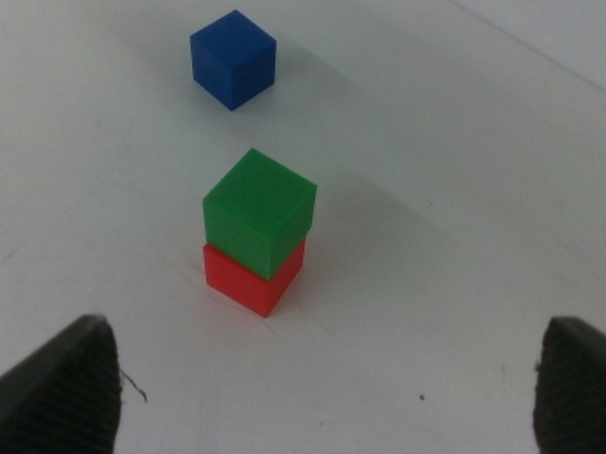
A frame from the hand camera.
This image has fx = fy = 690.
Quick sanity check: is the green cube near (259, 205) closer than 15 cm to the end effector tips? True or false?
false
